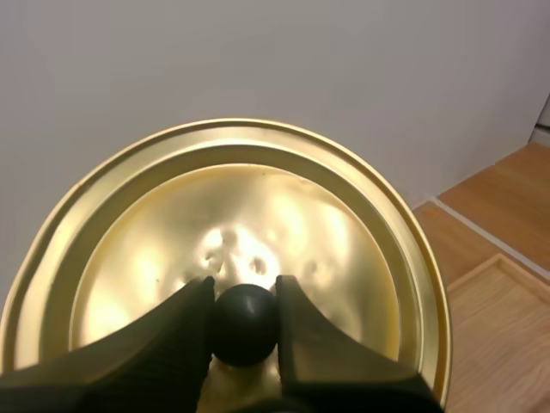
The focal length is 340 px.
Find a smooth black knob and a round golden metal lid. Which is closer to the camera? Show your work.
Smooth black knob: pixel (243, 324), depth ≈ 11.2 cm
Round golden metal lid: pixel (237, 201), depth ≈ 15.2 cm
Comparison: 11.2 < 15.2
Closer to the camera: smooth black knob
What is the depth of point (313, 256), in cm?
14.8
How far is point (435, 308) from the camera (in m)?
0.139
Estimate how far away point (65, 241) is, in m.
0.135
